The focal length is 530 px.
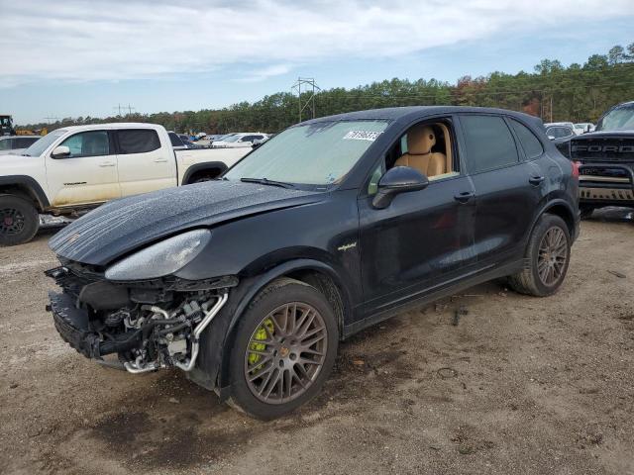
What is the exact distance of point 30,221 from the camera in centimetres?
860

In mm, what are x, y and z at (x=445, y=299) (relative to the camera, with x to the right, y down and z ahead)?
(1250, 603, 5191)

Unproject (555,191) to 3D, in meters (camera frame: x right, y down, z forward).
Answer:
(2.19, -0.42, 4.91)

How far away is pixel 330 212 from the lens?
3.27 metres

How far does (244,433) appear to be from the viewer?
2.99 metres

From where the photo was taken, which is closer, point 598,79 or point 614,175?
point 614,175

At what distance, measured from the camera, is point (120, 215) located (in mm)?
3375

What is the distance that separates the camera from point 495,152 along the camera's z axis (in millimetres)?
4516

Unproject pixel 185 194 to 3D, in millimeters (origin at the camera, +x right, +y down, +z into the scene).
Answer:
(-910, -299, 3693)

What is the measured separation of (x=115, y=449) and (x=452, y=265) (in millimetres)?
2577

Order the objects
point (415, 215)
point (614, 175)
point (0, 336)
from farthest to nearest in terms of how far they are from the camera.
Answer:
point (614, 175) > point (0, 336) > point (415, 215)

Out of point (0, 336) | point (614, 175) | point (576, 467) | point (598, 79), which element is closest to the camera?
point (576, 467)

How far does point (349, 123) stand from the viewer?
4.15 meters

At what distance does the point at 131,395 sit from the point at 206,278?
129 centimetres

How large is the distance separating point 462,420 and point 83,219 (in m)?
2.77

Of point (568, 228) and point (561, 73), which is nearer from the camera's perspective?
point (568, 228)

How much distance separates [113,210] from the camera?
142 inches

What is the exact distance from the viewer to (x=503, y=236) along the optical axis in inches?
175

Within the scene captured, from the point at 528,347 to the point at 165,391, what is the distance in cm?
267

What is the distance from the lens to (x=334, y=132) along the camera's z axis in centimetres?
413

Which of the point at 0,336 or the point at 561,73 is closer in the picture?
the point at 0,336

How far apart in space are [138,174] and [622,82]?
74.5 m

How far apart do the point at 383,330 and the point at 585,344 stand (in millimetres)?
1548
